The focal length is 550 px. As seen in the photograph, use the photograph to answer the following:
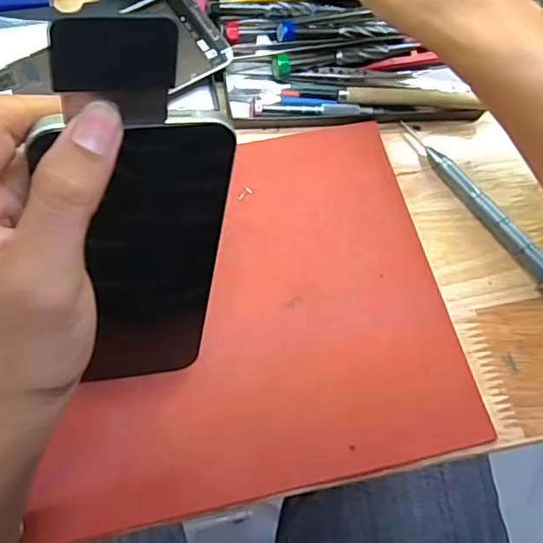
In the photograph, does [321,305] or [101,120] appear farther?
[321,305]

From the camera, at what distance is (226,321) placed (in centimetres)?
31.8

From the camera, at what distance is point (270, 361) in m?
0.318

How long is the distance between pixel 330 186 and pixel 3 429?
0.236 meters

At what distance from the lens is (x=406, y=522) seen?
0.445m

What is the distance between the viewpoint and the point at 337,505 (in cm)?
46.9

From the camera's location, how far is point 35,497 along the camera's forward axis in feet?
0.923

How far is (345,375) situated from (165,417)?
101 mm

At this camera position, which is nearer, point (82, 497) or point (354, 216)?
point (82, 497)

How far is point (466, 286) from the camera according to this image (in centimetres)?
36.3

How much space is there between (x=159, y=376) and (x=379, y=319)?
0.422 ft

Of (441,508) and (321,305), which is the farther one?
(441,508)

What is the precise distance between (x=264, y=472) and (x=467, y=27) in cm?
24.4

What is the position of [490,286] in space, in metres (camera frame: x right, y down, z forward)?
(0.127, 0.006, 0.367)

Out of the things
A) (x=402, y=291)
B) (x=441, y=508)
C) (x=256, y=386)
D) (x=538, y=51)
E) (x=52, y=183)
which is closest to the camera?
(x=52, y=183)

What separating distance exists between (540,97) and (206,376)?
216mm

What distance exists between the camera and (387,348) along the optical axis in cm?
33.9

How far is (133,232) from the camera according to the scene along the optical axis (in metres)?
0.295

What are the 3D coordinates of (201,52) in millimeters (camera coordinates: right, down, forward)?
(-45, -146, 350)

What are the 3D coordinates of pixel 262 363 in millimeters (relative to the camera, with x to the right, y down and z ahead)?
(-7, 48, 316)

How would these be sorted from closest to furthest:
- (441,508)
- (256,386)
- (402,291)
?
(256,386) < (402,291) < (441,508)

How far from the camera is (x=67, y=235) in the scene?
0.520 ft

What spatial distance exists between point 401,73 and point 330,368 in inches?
8.09
